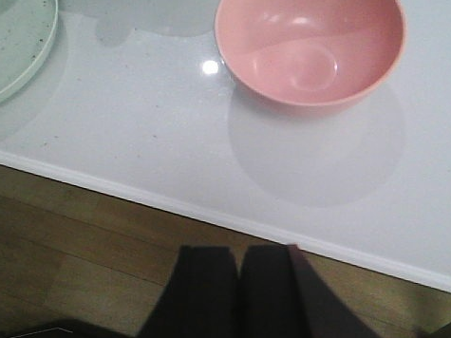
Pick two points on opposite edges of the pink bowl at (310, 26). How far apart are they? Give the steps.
Actual size ≈ 13.3 cm
Edges: (214, 27), (403, 31)
Size in the image = √((403 - 214)² + (31 - 27)²) = 189 px
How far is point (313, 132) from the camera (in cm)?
36.2
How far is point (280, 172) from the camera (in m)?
0.350
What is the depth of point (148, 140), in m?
0.364
